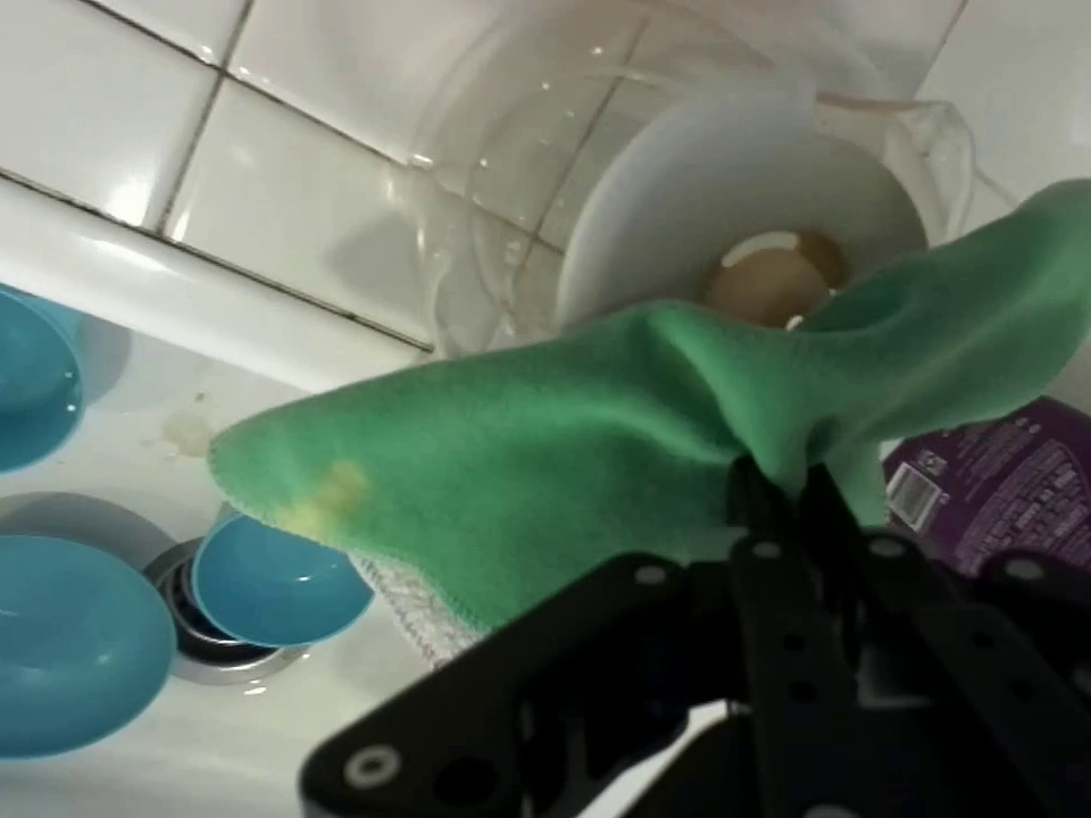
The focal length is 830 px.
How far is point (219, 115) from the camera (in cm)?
25.9
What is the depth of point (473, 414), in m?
0.164
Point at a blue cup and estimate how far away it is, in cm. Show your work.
Pixel: (279, 589)
Opposite edges: (193, 560), (354, 620)
Size in the image = sqrt((354 - 193)**2 + (620 - 560)**2) = 172 px
Real size ~ 9.5 cm
Depth = focal length * real size / size in the image = 830 * 9.5 / 172 = 45.8 cm
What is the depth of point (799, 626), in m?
0.101
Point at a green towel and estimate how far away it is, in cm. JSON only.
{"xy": [510, 464], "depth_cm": 16.6}
